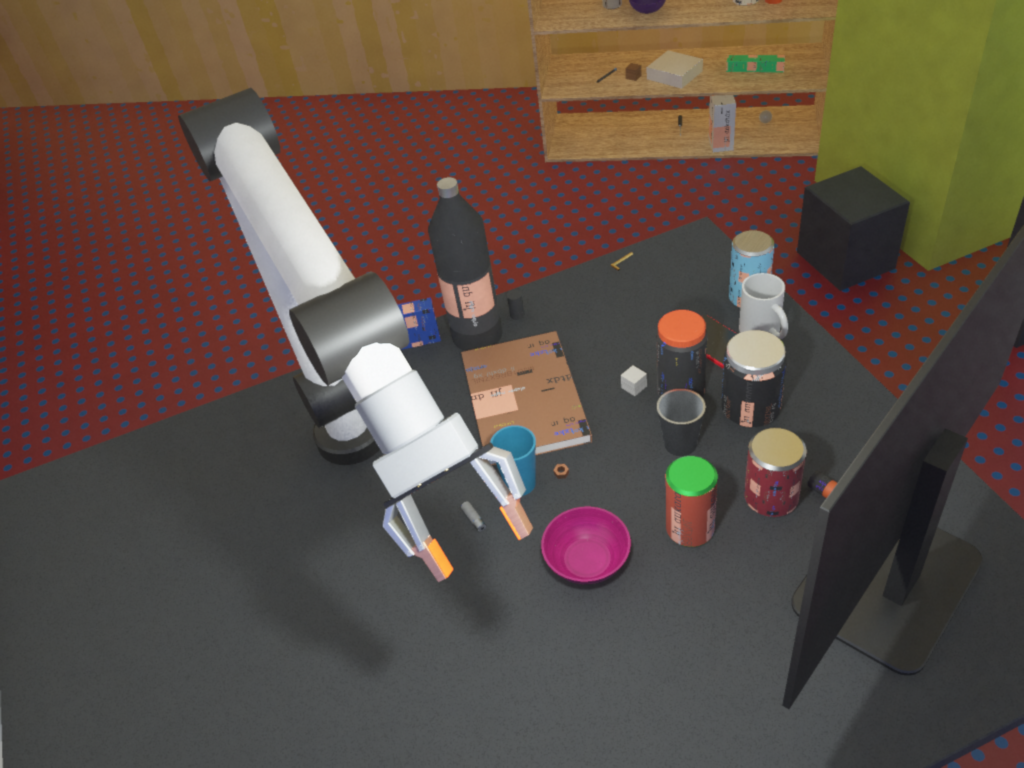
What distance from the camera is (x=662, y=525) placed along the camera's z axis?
1.312 meters

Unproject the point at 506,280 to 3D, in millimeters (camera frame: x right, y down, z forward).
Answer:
(-16, -307, 2790)

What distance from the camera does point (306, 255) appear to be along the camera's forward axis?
3.251 feet

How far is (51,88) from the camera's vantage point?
3.884 m

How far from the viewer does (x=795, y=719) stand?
110.2 centimetres

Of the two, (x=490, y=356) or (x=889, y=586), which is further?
(x=490, y=356)

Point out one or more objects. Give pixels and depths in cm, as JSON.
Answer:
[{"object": "mug", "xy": [763, 309], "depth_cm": 148.5}, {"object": "battery", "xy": [473, 516], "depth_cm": 134.4}]

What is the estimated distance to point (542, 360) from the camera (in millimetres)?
1541

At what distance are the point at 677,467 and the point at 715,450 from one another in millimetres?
188

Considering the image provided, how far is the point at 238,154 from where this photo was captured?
1095 millimetres

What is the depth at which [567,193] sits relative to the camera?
3.060 meters

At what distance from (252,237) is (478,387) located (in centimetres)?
45.3

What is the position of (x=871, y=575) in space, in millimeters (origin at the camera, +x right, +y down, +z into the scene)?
(402, 214, 1051)

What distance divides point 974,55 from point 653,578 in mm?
1620

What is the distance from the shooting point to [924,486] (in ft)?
3.335

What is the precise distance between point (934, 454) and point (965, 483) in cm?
35.6

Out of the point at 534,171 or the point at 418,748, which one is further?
the point at 534,171

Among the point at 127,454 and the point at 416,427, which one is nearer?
the point at 416,427
